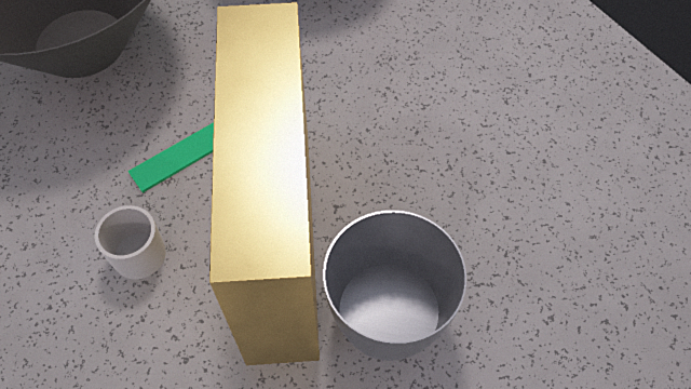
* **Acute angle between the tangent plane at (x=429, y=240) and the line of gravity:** 6°
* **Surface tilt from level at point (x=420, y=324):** 0°
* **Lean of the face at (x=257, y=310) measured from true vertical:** 0°
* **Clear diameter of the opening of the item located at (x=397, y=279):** 4 in
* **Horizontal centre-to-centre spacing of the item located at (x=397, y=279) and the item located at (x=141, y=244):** 8 in
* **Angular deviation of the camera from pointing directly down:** 30°
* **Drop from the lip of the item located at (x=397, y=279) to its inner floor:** 3 in
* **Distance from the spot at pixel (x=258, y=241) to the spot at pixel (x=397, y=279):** 7 in
